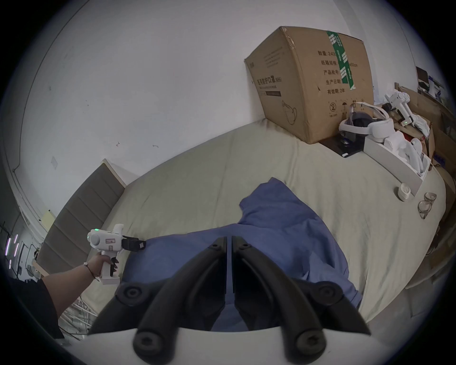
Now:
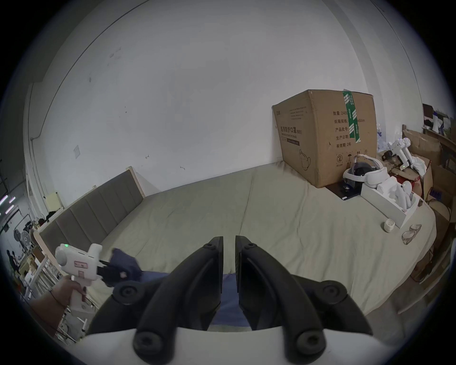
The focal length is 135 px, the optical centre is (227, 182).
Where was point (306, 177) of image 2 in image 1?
[294, 133]
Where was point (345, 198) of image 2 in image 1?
[345, 155]
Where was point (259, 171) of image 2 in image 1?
[238, 133]
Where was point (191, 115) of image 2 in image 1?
[153, 87]
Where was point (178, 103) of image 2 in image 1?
[137, 79]
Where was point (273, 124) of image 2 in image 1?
[249, 79]
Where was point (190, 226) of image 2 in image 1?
[163, 211]
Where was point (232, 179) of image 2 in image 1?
[209, 146]
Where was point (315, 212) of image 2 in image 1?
[310, 174]
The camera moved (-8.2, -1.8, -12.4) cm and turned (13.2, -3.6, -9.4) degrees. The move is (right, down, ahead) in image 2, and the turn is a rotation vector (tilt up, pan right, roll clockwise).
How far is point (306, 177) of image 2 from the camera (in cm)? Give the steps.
In image 1: (294, 133)
Lens distortion: too large to triangulate
Estimated depth ≈ 74.6 cm
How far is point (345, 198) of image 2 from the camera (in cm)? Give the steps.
In image 1: (345, 155)
Lens distortion: too large to triangulate
Estimated depth ≈ 46.8 cm
